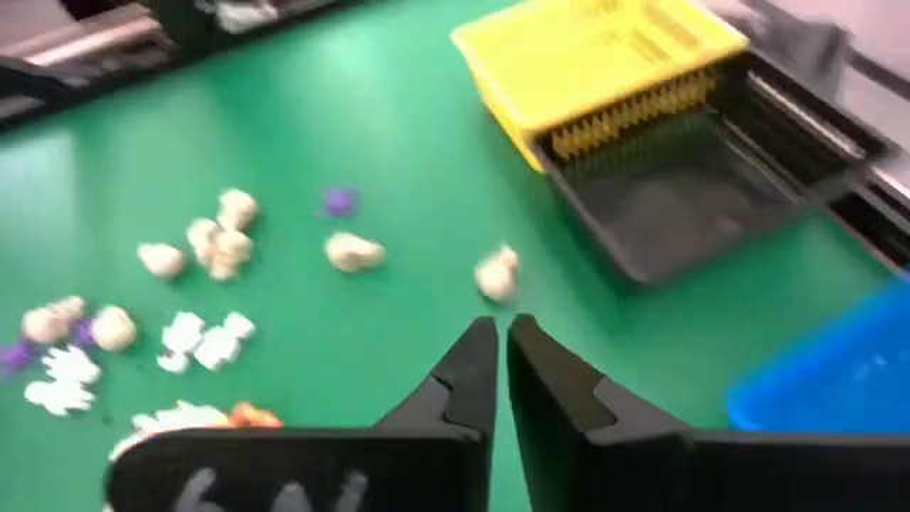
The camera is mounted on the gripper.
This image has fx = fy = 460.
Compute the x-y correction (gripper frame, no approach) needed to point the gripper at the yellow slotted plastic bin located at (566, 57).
3.0 inches to the right, 3.0 inches up
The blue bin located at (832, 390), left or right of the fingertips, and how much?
6.5 inches to the right
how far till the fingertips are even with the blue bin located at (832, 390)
3.3 inches
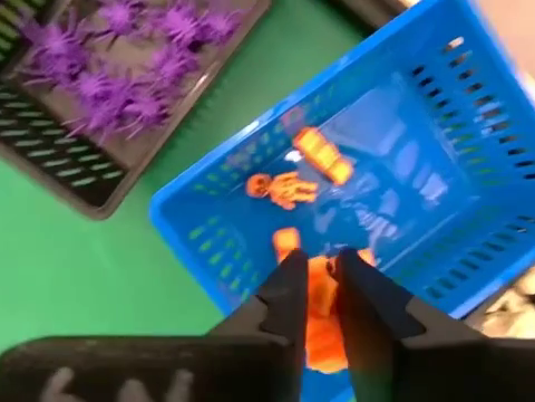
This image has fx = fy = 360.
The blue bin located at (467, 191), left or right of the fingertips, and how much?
3.6 inches to the right
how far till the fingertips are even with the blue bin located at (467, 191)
3.7 inches
